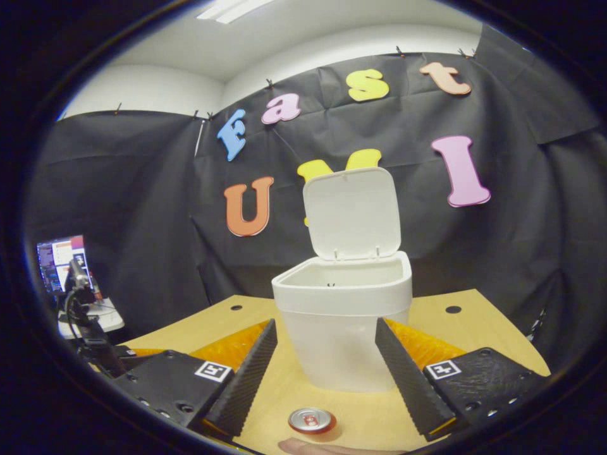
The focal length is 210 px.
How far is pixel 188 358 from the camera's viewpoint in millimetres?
67

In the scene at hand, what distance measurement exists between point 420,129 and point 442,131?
0.090 m

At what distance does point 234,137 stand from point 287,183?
50.7 cm

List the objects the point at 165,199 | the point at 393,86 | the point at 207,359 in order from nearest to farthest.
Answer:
the point at 207,359 < the point at 393,86 < the point at 165,199

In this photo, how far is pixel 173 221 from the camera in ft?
3.165

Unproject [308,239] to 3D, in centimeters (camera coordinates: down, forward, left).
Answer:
(5.3, 82.1, -2.1)

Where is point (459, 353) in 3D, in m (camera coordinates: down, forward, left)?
(0.079, 0.064, -0.083)

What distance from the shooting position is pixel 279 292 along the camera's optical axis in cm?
25.6

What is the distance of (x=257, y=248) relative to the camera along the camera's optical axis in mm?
923

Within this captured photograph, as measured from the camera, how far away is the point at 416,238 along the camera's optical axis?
0.625m

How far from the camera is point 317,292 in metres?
0.230

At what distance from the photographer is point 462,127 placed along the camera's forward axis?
49.5 centimetres

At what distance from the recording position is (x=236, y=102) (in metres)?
1.045

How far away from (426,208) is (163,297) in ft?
4.211

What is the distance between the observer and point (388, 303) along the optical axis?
19.9cm

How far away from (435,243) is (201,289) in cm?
121.7

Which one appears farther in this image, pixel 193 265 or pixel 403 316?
pixel 193 265

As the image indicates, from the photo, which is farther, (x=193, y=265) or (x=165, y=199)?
(x=193, y=265)

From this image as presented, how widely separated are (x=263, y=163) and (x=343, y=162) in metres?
0.395

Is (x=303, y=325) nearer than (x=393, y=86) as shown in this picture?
Yes

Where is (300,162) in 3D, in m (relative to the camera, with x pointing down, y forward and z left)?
(-0.316, 0.830, 0.020)

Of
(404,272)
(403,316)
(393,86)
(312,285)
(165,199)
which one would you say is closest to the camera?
(403,316)

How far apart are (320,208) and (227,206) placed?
73.5 cm
